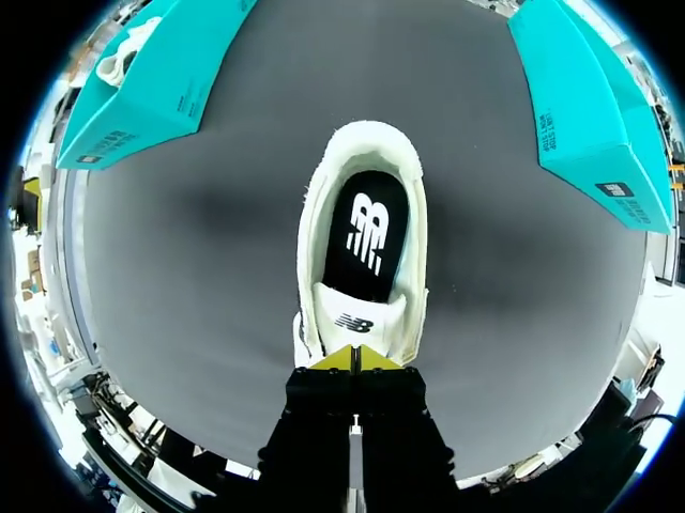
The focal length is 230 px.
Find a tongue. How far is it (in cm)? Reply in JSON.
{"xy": [353, 321], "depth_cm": 11.7}
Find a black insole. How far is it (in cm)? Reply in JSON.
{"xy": [369, 219], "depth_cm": 16.7}
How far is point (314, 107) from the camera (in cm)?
18.7
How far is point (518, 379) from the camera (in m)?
0.24
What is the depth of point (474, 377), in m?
0.24
